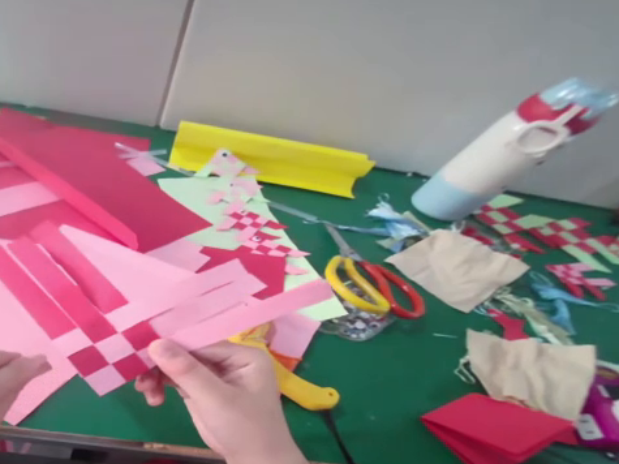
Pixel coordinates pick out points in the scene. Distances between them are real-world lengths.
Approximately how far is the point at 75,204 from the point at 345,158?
14.78 inches

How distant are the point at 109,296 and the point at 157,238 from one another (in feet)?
0.792

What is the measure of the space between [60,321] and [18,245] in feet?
0.269

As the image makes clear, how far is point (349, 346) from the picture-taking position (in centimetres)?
43.5

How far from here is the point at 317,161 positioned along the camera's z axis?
25.60 inches

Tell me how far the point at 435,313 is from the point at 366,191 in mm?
264

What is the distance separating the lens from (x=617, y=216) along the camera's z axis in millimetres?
882

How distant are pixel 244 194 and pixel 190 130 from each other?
0.137 meters

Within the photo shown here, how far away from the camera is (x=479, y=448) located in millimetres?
368

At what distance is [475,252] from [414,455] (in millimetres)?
348

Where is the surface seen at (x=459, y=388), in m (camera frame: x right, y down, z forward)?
(0.141, 0.197, 0.451)

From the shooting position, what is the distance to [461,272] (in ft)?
1.986

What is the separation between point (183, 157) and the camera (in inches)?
22.94

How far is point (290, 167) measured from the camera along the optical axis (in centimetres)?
62.9

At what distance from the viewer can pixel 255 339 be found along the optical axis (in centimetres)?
36.5

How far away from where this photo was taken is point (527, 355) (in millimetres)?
503

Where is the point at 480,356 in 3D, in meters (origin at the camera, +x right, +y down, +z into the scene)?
(0.166, 0.170, 0.497)

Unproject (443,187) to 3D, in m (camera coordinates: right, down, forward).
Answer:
(0.152, -0.065, 0.686)
